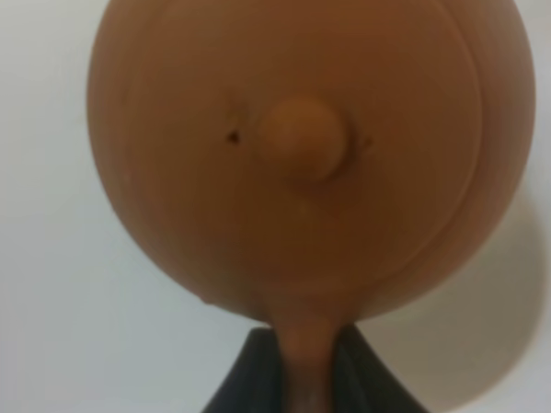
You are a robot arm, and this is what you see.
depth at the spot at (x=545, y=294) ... 0.217 metres
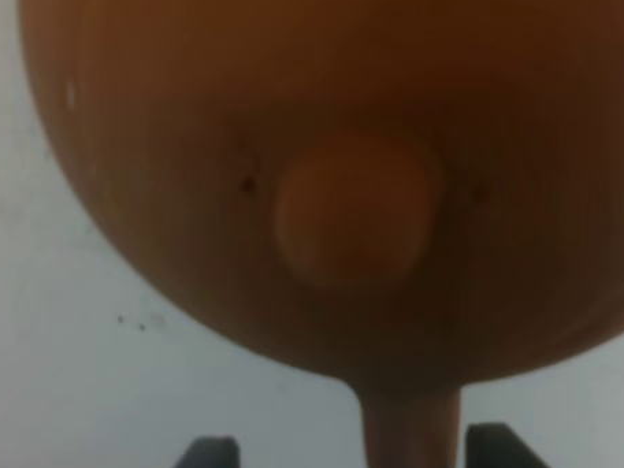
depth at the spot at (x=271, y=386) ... 0.195 metres
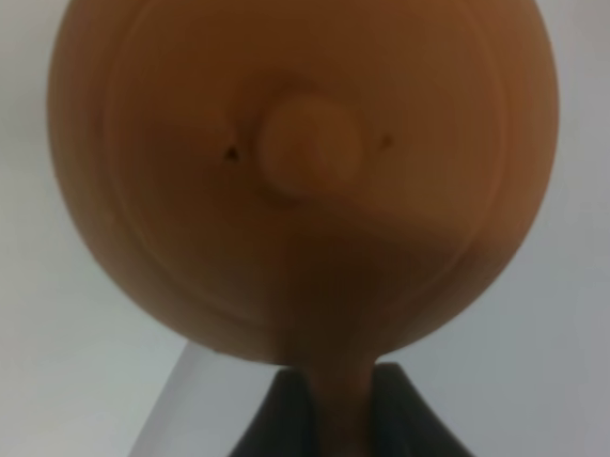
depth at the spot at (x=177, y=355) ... 0.395 metres
